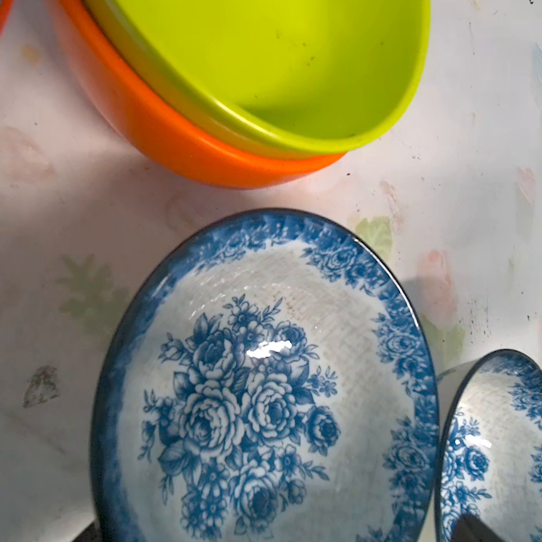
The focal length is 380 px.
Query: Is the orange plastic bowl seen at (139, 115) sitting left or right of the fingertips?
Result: left
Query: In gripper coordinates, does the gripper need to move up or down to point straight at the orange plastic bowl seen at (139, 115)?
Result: up
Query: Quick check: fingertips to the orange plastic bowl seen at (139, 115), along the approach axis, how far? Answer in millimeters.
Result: 46 millimeters
